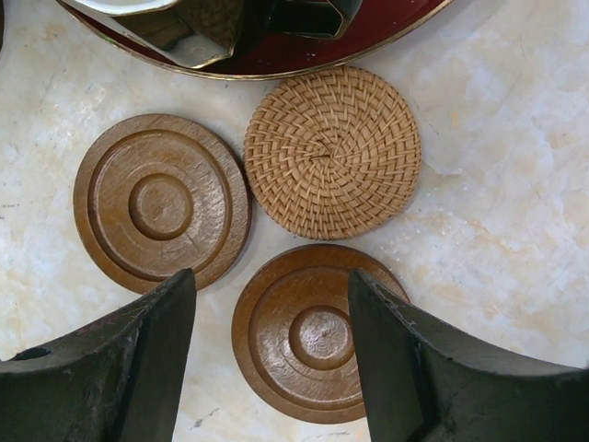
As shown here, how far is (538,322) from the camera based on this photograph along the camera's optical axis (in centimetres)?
23.3

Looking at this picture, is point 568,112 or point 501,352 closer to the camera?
point 501,352

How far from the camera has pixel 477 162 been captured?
225 mm

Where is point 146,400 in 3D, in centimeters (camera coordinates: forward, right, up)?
(9.1, -3.4, -4.2)

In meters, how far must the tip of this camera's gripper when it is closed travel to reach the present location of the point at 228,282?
0.104

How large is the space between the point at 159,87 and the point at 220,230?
93mm

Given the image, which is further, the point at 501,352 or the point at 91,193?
the point at 91,193

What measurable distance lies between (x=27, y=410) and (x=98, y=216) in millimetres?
212

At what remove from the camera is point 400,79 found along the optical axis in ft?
0.733

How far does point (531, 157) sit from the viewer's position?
222mm

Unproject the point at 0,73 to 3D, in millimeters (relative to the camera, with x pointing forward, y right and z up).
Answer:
(243, -186, 93)

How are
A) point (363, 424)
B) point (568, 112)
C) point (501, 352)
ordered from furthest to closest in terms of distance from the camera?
point (363, 424) > point (568, 112) > point (501, 352)

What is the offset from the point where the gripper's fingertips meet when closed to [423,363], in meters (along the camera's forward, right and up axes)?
(-0.074, 0.033, -0.005)

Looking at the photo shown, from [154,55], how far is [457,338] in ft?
0.655

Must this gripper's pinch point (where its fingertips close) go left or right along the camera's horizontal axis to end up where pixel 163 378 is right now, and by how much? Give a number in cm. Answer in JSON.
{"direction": "left", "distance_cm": 2.6}

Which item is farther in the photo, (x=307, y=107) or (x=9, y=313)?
(x=9, y=313)

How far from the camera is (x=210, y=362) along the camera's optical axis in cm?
25.4

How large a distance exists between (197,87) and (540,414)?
0.752 feet

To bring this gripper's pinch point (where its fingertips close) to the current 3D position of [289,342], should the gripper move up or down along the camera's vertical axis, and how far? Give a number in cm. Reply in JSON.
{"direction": "down", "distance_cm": 5.2}

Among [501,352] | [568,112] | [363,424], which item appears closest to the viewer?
[501,352]

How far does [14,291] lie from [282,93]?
0.221 metres

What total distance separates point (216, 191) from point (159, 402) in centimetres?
14.7

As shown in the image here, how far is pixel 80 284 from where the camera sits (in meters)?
0.256

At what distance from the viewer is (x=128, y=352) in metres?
0.079

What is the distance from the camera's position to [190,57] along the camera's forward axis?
0.593ft

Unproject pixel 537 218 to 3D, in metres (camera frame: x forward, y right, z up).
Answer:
(0.226, 0.136, 0.001)

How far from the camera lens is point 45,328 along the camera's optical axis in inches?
10.31
